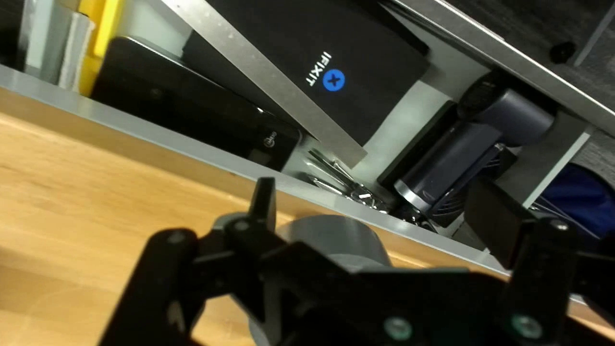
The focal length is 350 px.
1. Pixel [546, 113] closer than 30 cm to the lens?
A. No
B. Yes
A
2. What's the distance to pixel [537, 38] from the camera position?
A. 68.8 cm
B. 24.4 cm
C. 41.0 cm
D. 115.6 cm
D
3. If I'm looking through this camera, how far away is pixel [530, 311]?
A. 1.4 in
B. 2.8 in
B
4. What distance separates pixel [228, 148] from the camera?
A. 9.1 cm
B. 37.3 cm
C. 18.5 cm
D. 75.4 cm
B
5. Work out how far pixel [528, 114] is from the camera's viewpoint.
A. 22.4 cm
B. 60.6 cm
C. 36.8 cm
C
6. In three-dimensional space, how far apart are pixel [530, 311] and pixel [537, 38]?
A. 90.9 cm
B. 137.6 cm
B
